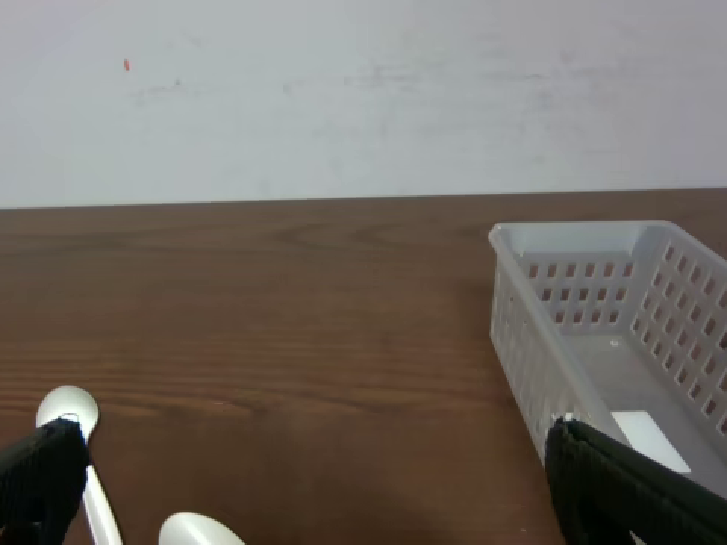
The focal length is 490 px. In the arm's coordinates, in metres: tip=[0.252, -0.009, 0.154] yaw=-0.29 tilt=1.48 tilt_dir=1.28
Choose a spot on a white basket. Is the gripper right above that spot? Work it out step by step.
White basket: pixel (626, 348)
Spot straight below the gripper: below the image
Gap right in the image ≈ 0.228 m
Gap up in the image ≈ 0.213 m
Image right, in the arm's axes = (cos(yaw), sin(yaw)) = (cos(-0.29), sin(-0.29)) = (0.958, -0.286)
Image up, in the arm's axes = (-sin(yaw), cos(yaw)) = (0.286, 0.958)
Move = gap right · image right + gap up · image up = 0.228 · (0.958, -0.286) + 0.213 · (0.286, 0.958) = (0.279, 0.139) m
Goal = tip + move = (0.252, -0.009) + (0.279, 0.139) = (0.531, 0.130) m
Length of the move = √(0.279² + 0.139²) = 0.312 m
Lined up (within 0.02 m)? 0.312 ≥ 0.02, so no
